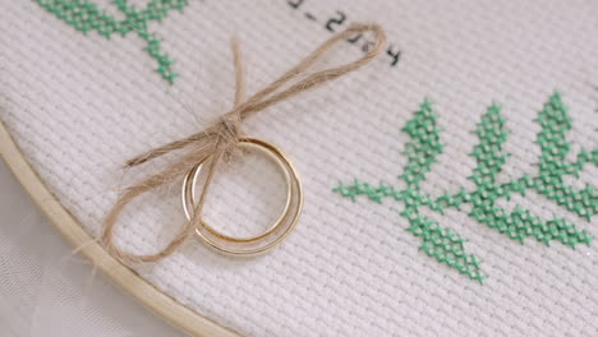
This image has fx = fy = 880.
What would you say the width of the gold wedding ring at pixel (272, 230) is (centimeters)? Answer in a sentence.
The breadth of the gold wedding ring at pixel (272, 230) is about 2.0 centimetres.
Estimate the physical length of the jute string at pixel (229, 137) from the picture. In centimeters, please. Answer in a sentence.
At its longest, the jute string at pixel (229, 137) measures roughly 6.0 centimetres.
